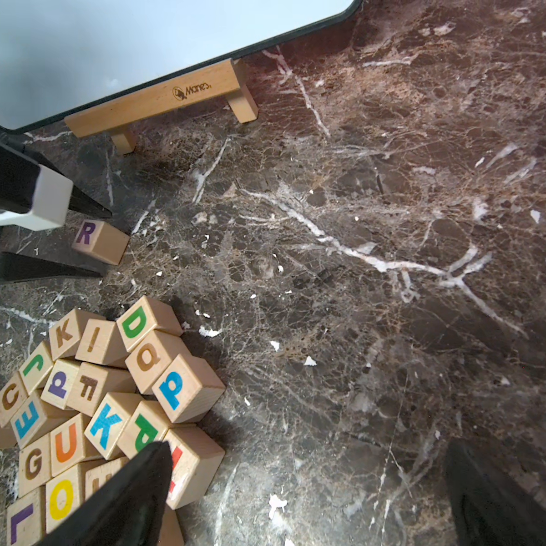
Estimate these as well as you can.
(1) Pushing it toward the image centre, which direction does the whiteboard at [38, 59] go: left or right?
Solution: right
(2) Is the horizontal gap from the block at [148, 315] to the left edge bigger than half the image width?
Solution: no
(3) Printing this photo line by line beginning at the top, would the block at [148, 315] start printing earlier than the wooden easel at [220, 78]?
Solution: no
